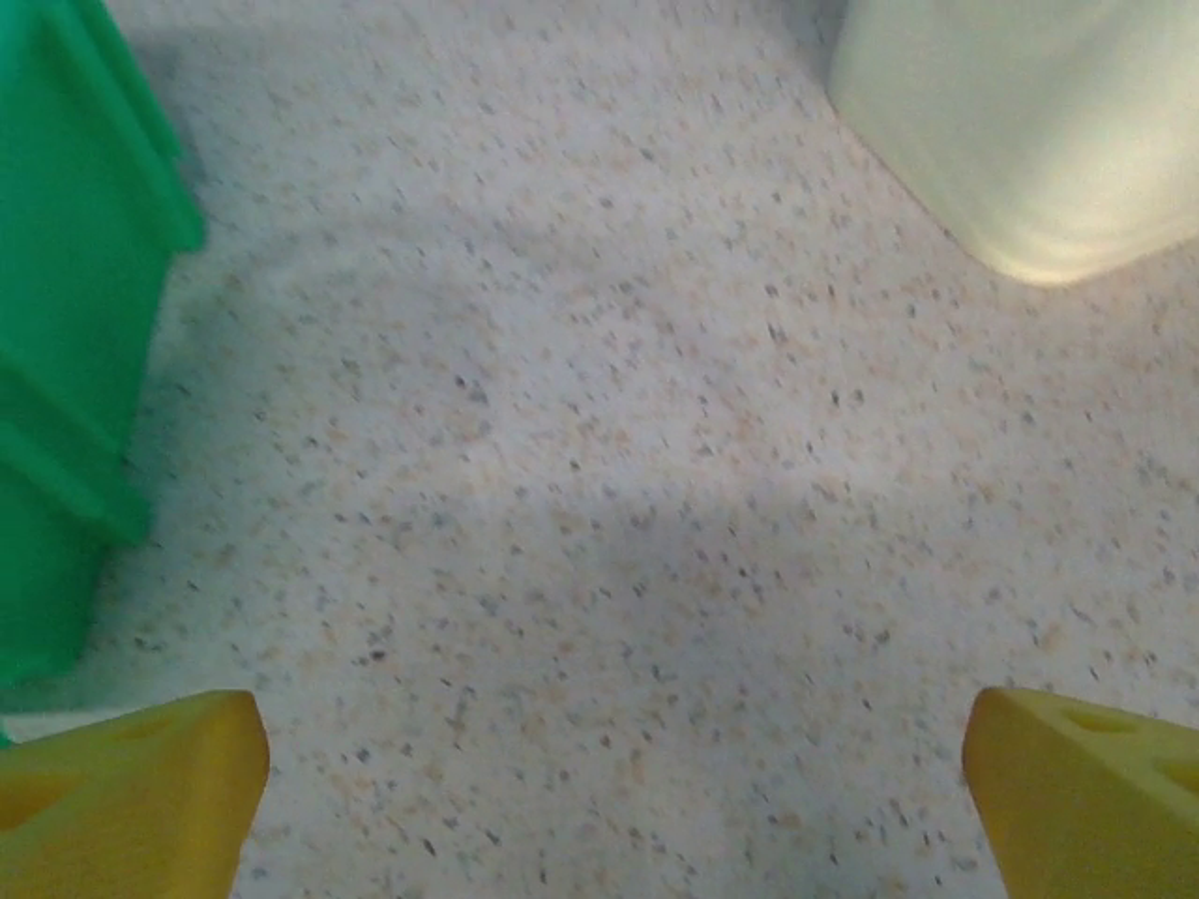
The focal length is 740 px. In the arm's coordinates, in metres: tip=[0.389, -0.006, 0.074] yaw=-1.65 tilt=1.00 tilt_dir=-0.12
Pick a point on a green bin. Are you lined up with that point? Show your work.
Green bin: at (75, 317)
Spot straight below the gripper: (594, 789)
Offset right in the image ≈ -0.113 m
Offset up in the image ≈ 0.089 m
Image right, in the arm's axes = (cos(yaw), sin(yaw)) = (cos(-1.65), sin(-1.65)) = (-0.079, -0.997)
Image up, in the arm's axes = (-sin(yaw), cos(yaw)) = (0.997, -0.079)
Move = offset right * image right + offset up * image up = -0.113 * (-0.079, -0.997) + 0.089 * (0.997, -0.079) = (0.098, 0.106) m
Goal = tip + move = (0.389, -0.006) + (0.098, 0.106) = (0.487, 0.100) m
Length of the move = sqrt(0.098^2 + 0.106^2) = 0.144 m
Lined up (within 0.02 m)? 0.144 >= 0.02, so no
